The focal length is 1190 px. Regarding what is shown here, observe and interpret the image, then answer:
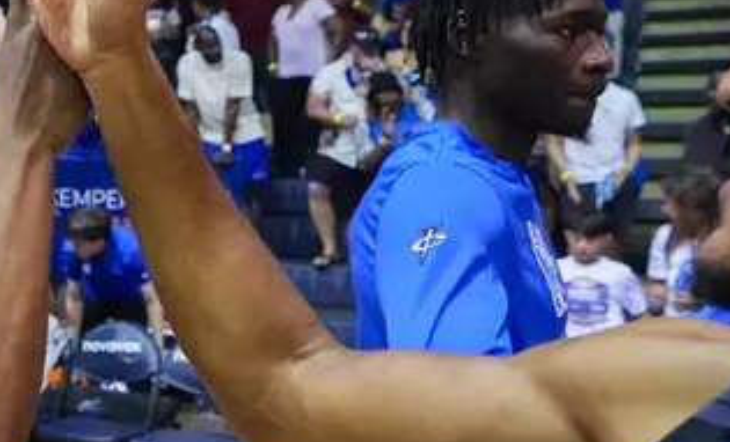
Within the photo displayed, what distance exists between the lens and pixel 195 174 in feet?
4.12

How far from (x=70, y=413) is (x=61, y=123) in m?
4.70

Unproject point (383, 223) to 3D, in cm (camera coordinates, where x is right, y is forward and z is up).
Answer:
(3, 185, 0)

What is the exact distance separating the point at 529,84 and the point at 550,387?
0.92 m

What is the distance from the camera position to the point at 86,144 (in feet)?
22.9

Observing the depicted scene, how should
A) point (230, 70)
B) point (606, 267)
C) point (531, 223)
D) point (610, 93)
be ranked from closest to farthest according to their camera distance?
point (531, 223), point (606, 267), point (610, 93), point (230, 70)

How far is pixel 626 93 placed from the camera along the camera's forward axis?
6839 millimetres

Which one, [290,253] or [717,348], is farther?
[290,253]

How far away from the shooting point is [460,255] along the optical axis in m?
1.73

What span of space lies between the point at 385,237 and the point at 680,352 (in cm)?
71

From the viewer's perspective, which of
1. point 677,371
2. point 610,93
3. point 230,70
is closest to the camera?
point 677,371

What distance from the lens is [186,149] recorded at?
125 centimetres

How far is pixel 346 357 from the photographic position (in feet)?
4.16

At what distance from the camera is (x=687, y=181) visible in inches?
172

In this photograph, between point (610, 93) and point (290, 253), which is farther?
point (290, 253)

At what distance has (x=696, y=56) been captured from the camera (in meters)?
8.87

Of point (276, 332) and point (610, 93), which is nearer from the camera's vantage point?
point (276, 332)

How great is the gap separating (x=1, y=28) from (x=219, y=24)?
23.8ft

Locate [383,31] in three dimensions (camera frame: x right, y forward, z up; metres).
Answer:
(0.12, 8.18, 1.30)

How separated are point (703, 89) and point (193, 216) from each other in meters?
7.84

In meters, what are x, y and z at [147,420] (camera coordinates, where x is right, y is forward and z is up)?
(-1.03, 5.62, -0.94)

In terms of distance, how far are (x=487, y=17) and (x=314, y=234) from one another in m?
6.40

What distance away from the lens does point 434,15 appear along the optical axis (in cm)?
221
